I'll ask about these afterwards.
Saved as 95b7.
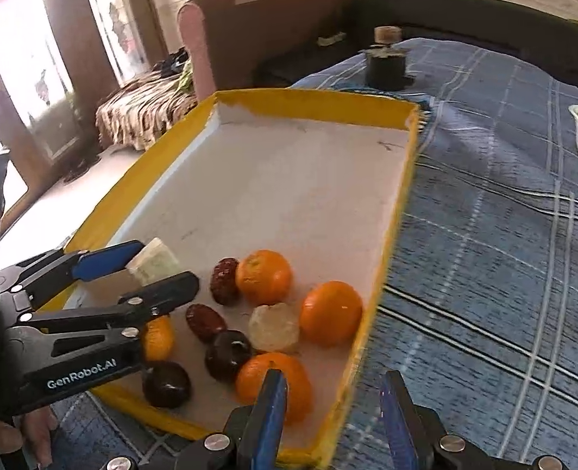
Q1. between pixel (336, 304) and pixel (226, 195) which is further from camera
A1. The farther one is pixel (226, 195).

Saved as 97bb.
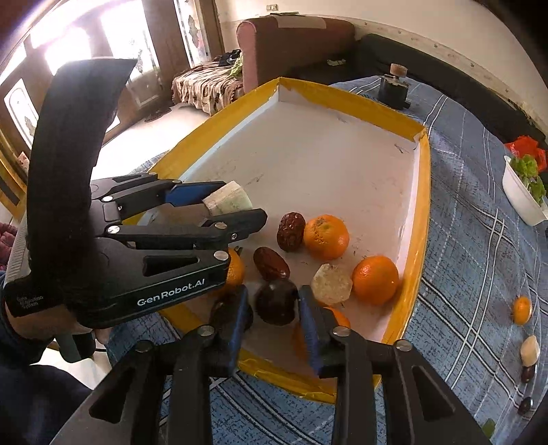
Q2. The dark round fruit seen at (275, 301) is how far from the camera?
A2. Roughly 0.112 metres from the viewpoint.

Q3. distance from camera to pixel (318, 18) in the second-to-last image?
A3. Roughly 1.408 metres.

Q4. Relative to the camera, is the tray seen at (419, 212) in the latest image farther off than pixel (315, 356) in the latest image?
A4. yes

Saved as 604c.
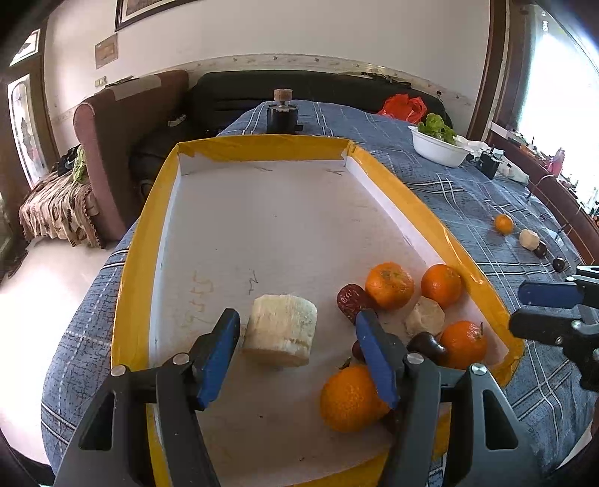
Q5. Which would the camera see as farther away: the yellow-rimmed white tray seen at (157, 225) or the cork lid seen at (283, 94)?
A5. That's the cork lid.

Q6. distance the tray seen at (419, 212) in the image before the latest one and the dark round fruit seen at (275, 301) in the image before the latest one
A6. Estimated: 0.145 metres.

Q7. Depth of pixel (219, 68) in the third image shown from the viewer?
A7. 1.246 metres.

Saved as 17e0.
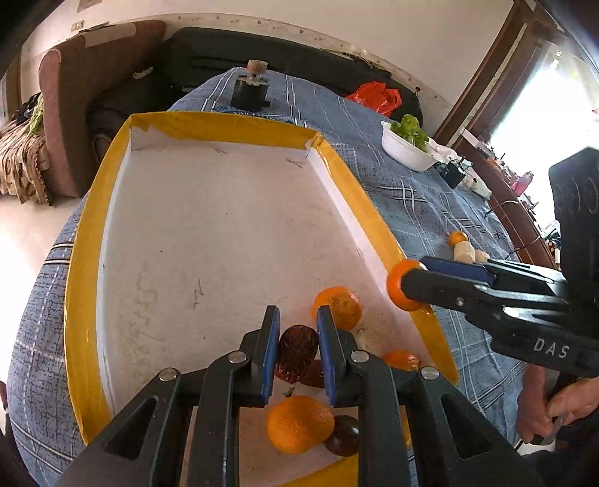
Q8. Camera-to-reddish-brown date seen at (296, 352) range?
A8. It's 0.110 metres away.

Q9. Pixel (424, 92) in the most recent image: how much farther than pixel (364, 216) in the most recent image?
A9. 1.112 metres.

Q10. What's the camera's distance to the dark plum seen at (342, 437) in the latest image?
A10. About 0.100 metres from the camera.

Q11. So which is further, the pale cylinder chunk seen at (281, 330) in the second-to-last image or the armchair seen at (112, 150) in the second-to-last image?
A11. The armchair is the farther one.

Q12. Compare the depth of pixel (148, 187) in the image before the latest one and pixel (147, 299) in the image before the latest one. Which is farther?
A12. I think pixel (148, 187) in the image before the latest one.

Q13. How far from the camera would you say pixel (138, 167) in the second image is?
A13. Maybe 0.236 metres.

